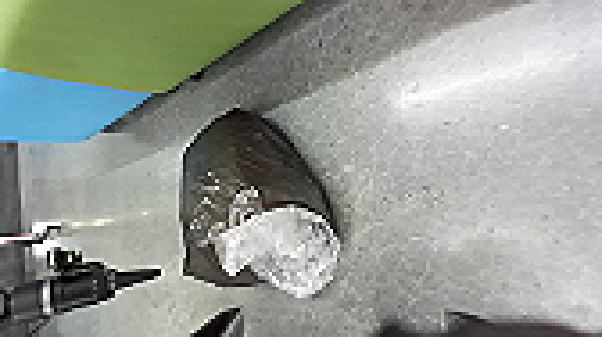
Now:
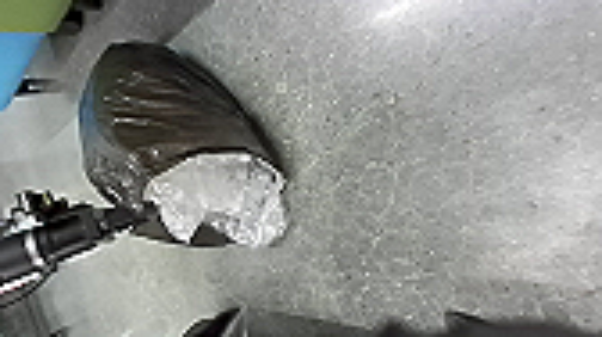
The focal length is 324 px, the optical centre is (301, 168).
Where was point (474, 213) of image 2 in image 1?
[494, 286]
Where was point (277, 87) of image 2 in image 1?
[345, 167]
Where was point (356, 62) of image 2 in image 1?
[412, 162]
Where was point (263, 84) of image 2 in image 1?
[333, 163]
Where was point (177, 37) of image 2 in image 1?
[264, 115]
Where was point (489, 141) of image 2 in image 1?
[508, 235]
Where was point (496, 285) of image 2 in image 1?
out of view
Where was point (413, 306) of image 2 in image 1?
out of view
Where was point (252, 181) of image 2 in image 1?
[315, 236]
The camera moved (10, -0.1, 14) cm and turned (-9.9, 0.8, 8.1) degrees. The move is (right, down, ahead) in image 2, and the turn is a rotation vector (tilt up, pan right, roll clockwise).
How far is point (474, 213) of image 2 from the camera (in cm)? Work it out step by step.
In image 1: (494, 286)
Lens distortion: small
Corrected for the turn = (494, 286) rotated by (9.9, -0.8, -8.1) degrees = (491, 199)
Parallax in x = 491 − 474 = 17 px
Pixels from centre = 491 − 301 = 190 px
Depth = (focal length × move right − pixels from centre × move ahead) / parallax = (324 × 10 − 190 × 14) / 17 = (3240 − 2660) / 17 = 580 / 17 = 34.1 cm
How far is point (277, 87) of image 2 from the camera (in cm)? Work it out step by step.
In image 1: (345, 167)
Lens distortion: small
Corrected for the turn = (345, 167) rotated by (9.9, -0.8, -8.1) degrees = (337, 105)
Parallax in x = 337 − 277 = 60 px
Pixels from centre = 337 − 301 = 36 px
Depth = (focal length × move right − pixels from centre × move ahead) / parallax = (324 × 10 − 36 × 14) / 60 = (3240 − 504) / 60 = 2736 / 60 = 45.6 cm
